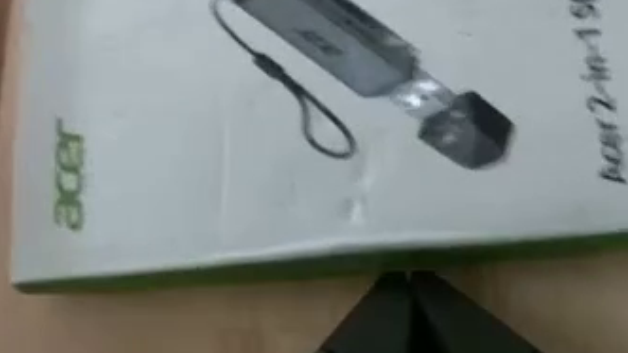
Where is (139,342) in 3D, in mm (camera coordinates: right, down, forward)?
(-32, 31, 116)

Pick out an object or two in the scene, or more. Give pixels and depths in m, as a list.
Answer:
- white flat packet (343, 63): 0.105 m

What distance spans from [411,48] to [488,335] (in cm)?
5.1

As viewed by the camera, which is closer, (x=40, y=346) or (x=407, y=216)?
(x=407, y=216)

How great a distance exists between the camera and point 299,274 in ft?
0.359

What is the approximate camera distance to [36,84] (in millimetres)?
113

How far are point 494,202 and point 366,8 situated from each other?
41 mm

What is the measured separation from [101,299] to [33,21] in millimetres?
53

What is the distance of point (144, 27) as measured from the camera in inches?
4.45

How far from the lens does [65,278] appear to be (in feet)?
0.339

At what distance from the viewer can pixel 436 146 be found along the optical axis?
3.91 inches

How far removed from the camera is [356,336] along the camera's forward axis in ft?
0.249

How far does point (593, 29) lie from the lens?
0.331 feet

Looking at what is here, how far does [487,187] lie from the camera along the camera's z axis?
0.097m

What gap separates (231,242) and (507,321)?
51 mm

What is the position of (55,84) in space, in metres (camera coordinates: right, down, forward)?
(-0.045, -0.016, 0.113)
